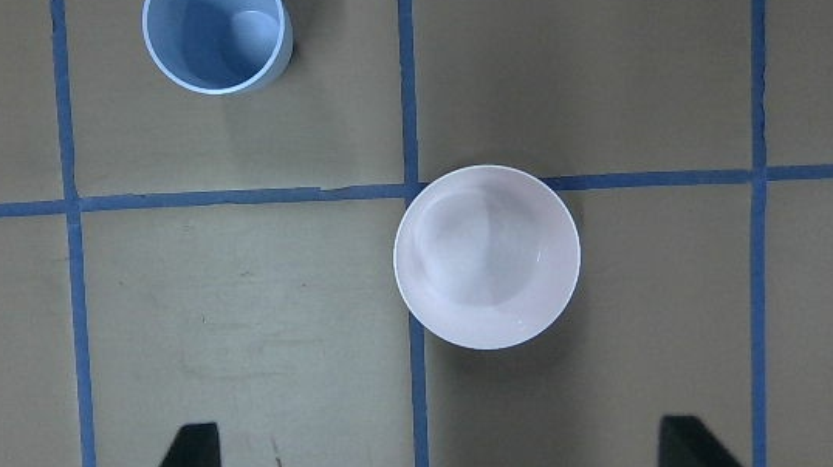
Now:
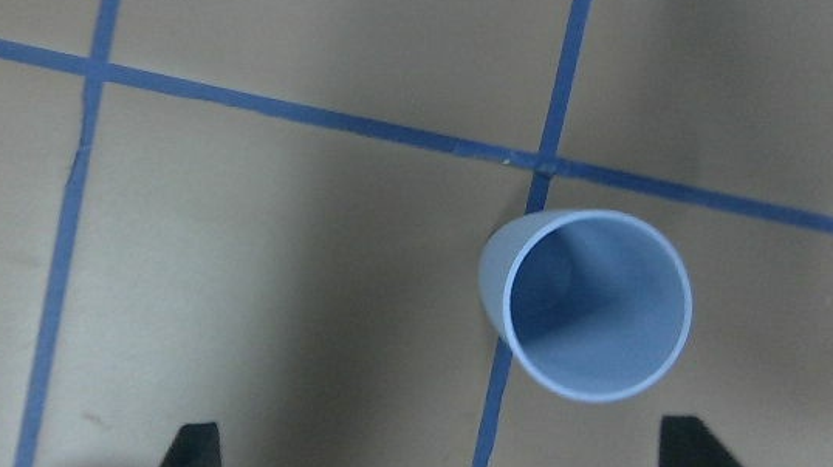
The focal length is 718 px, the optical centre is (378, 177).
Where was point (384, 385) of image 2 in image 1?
[670, 31]
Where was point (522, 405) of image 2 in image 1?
[784, 21]
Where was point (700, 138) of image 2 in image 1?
out of view
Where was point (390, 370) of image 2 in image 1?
[672, 17]
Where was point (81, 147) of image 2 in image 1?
out of view
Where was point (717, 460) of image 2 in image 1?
on the gripper
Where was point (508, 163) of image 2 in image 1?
out of view
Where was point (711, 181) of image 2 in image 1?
out of view
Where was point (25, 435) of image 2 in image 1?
[409, 132]
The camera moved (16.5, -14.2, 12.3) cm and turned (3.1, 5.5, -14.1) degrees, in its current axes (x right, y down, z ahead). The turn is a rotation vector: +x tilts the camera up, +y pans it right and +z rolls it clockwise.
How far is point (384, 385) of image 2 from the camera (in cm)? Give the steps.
Match in image 1: (670, 31)
Lens distortion: small
Corrected for the turn = (670, 31) rotated by (-3.1, -5.5, 14.1) degrees = (612, 139)
Disparity in y = 139 - 385 = -246 px
Pixels from centre = 139 - 177 = -38 px
Depth = (focal length · move down - pixels from centre · move ahead) / disparity = (718 · (-14.2) - (-38) · 12.3) / (-246) = (-10195.6 - (-467.4)) / (-246) = -9728.2 / (-246) = 39.5 cm
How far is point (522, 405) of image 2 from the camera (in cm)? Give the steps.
Match in image 1: (784, 21)
Lens distortion: small
Corrected for the turn = (784, 21) rotated by (-3.1, -5.5, 14.1) degrees = (715, 157)
Disparity in y = 157 - 405 = -248 px
Pixels from centre = 157 - 177 = -20 px
Depth = (focal length · move down - pixels from centre · move ahead) / disparity = (718 · (-14.2) - (-20) · 12.3) / (-248) = (-10195.6 - (-246)) / (-248) = -9949.6 / (-248) = 40.1 cm
